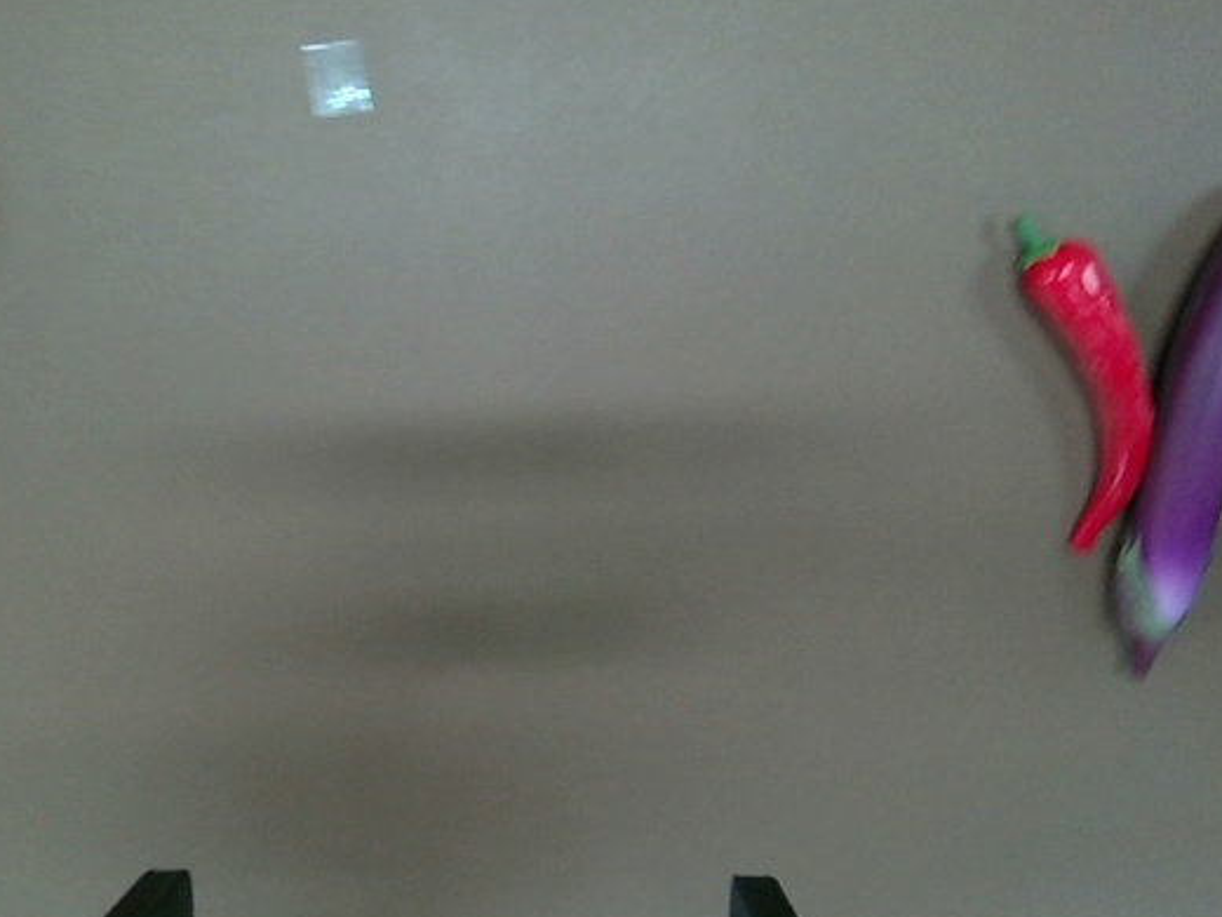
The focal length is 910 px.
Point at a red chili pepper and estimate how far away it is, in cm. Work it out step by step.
Position in the image: (1065, 278)
Edges: (1069, 240), (1119, 513)
Size in the image = √((1119 − 1069)² + (513 − 240)²) = 278 px
Real size ≈ 13.9 cm
Depth = focal length × real size / size in the image = 910 × 13.9 / 278 = 45.5 cm
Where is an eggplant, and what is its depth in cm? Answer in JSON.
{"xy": [1216, 356], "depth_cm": 41.4}
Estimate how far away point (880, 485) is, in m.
0.470
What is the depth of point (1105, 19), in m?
0.397
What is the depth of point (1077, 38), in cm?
40.0
